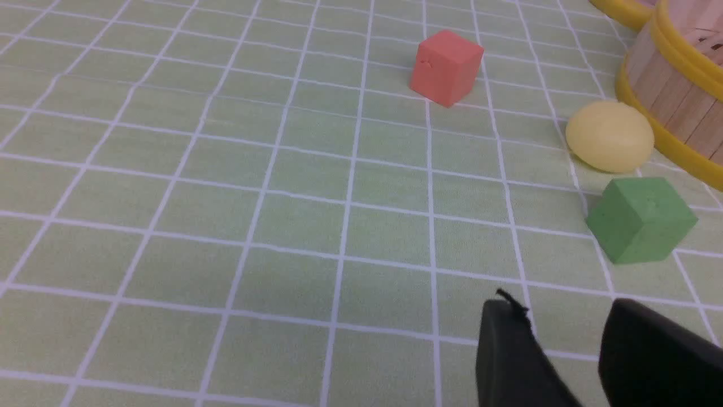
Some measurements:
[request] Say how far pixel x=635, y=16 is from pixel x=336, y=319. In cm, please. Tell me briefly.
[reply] roughly 44.8 cm
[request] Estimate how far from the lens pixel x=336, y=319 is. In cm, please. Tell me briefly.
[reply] That's 23.1 cm.
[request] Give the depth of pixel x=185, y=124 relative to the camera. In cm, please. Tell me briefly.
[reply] Close to 30.5 cm.
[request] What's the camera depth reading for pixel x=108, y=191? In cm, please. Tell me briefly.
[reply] Estimated at 26.0 cm.
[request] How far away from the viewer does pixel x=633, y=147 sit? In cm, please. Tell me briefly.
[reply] 32.4 cm, roughly.
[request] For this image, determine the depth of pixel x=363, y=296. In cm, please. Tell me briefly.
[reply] I'd estimate 24.2 cm.
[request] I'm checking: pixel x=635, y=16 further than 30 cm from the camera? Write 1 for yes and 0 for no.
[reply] 1
